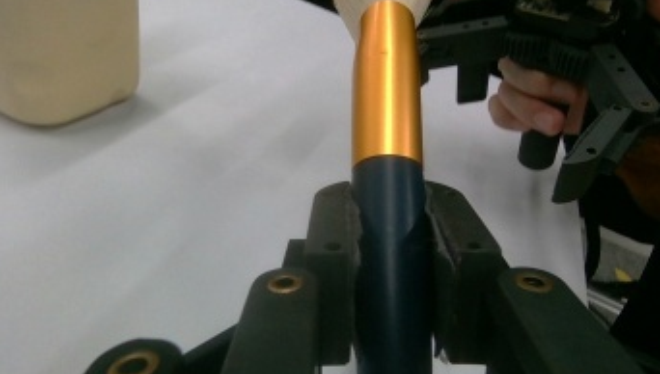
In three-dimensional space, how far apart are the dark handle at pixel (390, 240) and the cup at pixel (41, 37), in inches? Best guess: 8.6 inches.
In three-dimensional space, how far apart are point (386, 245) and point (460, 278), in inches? Best guess: 0.7 inches.
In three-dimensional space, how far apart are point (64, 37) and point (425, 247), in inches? Best guess: 8.9 inches.
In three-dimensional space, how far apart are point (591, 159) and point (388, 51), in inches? Best guess: 3.7 inches.
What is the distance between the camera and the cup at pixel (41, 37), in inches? About 8.3 inches.
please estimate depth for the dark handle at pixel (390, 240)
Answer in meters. That's 0.078 meters.
